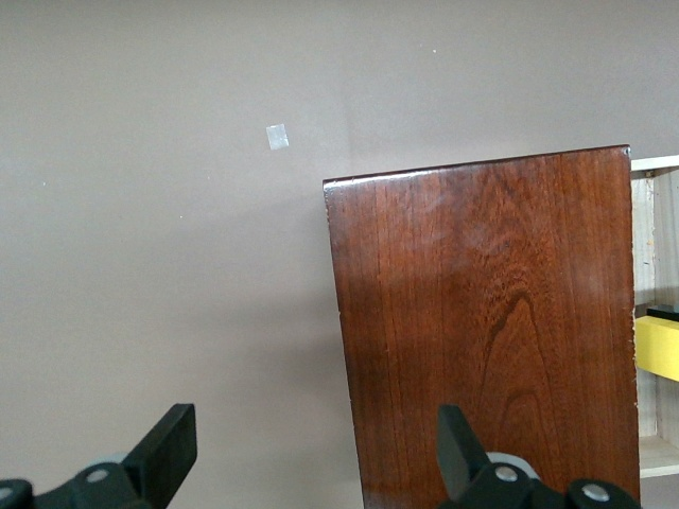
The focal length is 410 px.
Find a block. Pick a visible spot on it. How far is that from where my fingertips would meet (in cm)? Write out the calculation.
Where the fingertips would meet: at (317, 414), depth ≈ 16.4 cm
Block: at (657, 347), depth ≈ 40.0 cm
Forward = object depth − fingertip depth = 40.0 − 16.4 = 23.6 cm
Right of the fingertips ≈ 31.9 cm
Down from the fingertips ≈ 2.4 cm
Total distance = √(forward² + right² + down²) = √(23.6² + 31.9² + 2.4²) = 39.8 cm
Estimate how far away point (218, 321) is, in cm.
56.5
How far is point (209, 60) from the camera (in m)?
0.522
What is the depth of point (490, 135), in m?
0.537
